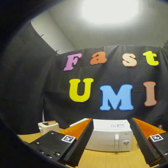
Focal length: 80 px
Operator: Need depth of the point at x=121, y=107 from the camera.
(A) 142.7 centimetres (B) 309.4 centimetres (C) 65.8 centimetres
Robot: (C) 65.8 centimetres
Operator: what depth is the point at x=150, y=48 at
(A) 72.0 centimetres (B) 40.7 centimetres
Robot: (A) 72.0 centimetres
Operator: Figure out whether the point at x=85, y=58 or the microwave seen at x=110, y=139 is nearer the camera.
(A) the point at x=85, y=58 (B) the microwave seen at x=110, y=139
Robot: (B) the microwave seen at x=110, y=139
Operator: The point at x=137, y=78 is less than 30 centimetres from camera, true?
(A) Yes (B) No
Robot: (B) No
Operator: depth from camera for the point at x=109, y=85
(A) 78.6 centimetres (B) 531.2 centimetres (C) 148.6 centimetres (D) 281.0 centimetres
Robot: (A) 78.6 centimetres
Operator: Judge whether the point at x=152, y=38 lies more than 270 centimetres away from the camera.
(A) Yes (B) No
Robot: (B) No
